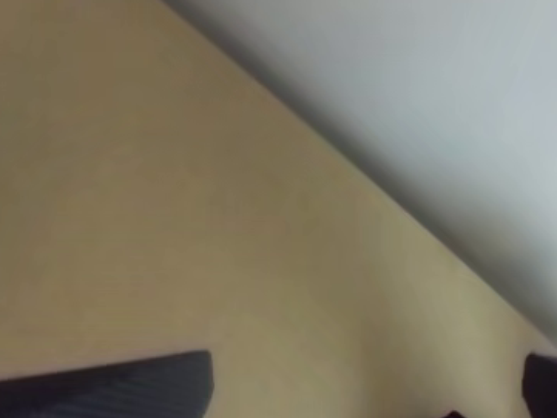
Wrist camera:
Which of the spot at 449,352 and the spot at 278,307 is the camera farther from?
The spot at 449,352, it's more distant.

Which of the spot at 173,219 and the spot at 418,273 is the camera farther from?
The spot at 418,273, it's more distant.

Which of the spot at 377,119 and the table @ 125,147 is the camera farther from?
The spot at 377,119, it's more distant.

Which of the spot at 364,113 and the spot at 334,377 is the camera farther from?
The spot at 364,113, it's more distant.

